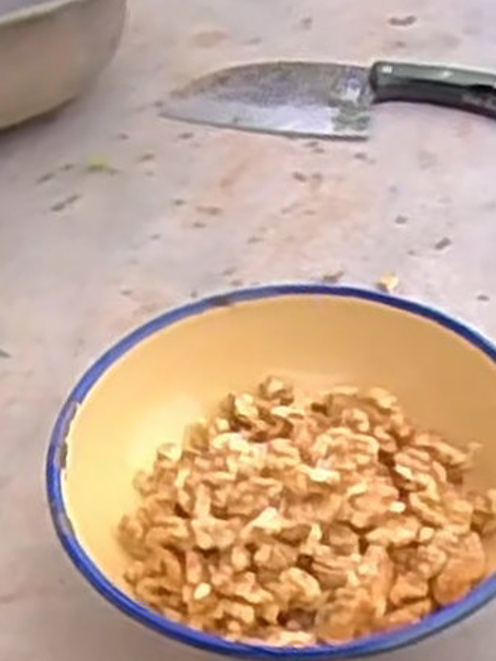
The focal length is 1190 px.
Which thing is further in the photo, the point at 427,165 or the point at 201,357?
the point at 427,165

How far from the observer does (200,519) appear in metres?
0.459

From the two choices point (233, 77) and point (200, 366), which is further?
point (233, 77)

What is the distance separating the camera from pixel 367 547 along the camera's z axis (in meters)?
0.462

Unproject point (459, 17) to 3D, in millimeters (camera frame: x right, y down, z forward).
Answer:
(166, -248, 951)

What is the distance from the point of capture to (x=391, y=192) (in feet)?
2.449

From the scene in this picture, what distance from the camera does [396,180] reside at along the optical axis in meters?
0.755

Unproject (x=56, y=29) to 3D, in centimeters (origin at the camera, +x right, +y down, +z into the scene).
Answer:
(-12.1, -19.0, 74.1)

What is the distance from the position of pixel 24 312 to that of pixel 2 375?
53 millimetres

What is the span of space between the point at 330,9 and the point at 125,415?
531 millimetres

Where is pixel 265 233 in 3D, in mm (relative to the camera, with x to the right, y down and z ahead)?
(10, -59, 719)

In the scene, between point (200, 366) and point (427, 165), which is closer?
point (200, 366)

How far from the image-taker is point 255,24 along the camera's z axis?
0.947 meters

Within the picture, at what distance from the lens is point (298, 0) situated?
97.7 cm

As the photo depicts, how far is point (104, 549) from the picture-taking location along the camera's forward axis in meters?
0.516

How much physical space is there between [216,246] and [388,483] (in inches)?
10.46

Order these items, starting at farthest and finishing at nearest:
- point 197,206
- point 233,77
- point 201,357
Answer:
point 233,77
point 197,206
point 201,357

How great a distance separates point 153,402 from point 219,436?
3.5cm

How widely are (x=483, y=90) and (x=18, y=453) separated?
1.408 feet

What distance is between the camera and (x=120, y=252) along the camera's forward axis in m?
0.709

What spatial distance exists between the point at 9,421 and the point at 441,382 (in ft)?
0.716

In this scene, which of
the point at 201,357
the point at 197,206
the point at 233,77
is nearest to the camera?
the point at 201,357

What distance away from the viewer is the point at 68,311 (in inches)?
26.28
